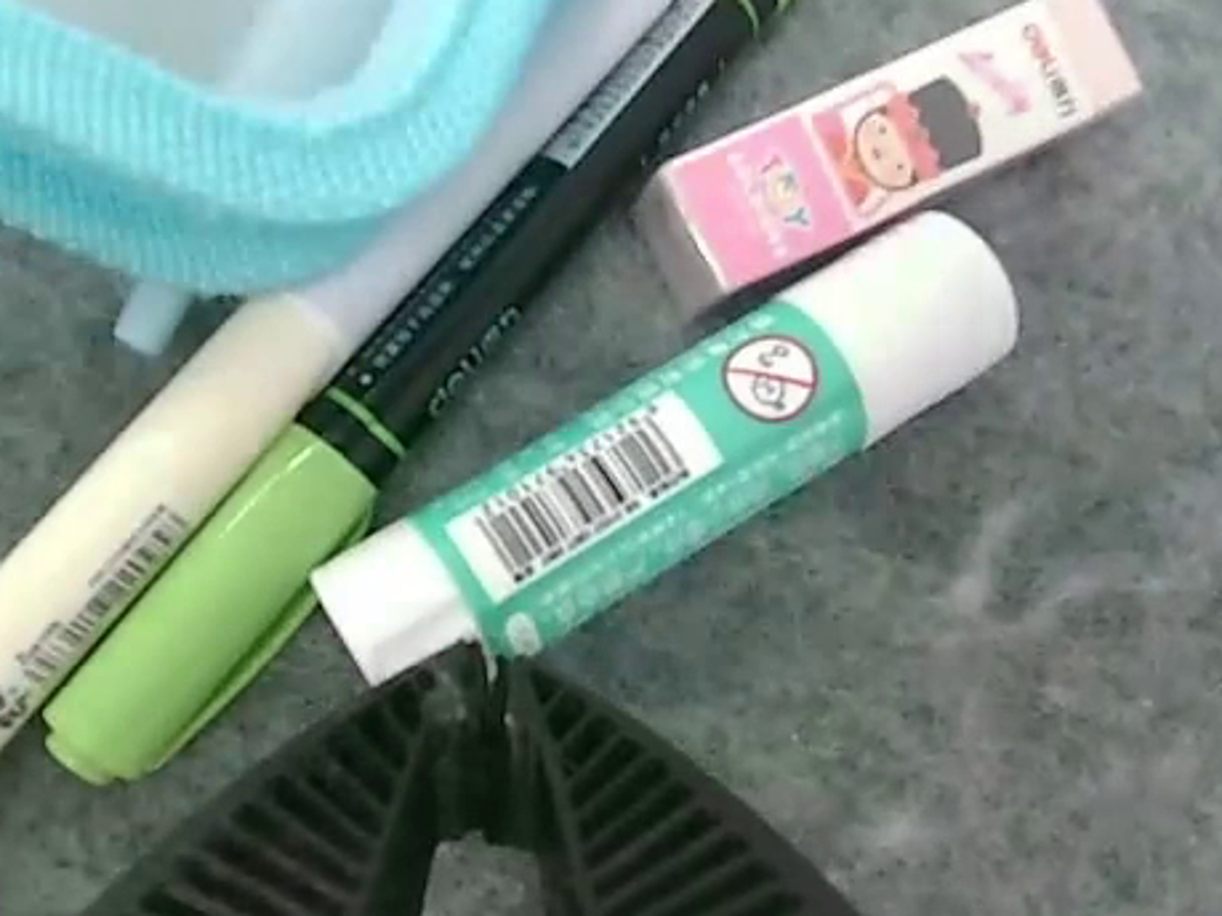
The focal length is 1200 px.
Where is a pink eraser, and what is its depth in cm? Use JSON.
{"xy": [784, 190], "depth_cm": 13.3}
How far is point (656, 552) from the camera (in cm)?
12.8
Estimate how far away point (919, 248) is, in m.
0.13
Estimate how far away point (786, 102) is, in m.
0.15
